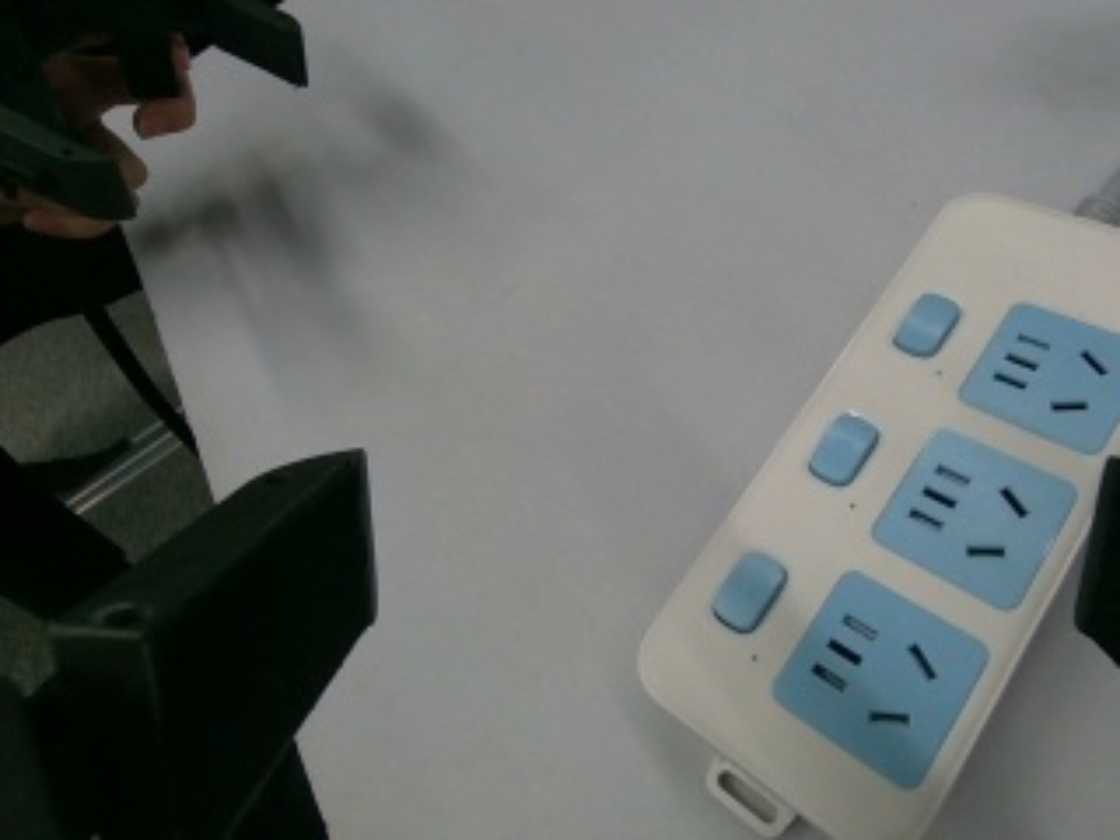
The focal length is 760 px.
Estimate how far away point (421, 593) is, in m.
0.237
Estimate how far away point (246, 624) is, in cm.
6.8
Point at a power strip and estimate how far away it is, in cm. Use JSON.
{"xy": [834, 642], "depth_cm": 16.6}
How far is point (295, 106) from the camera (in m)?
0.415
